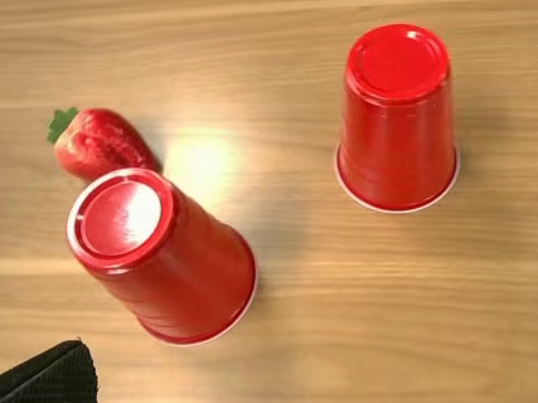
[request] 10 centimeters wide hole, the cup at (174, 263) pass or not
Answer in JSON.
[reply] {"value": true}
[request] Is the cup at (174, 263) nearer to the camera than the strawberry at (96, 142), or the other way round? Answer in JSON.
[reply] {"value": "cup"}
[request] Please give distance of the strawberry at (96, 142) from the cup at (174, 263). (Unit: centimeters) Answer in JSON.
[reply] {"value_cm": 16.7}
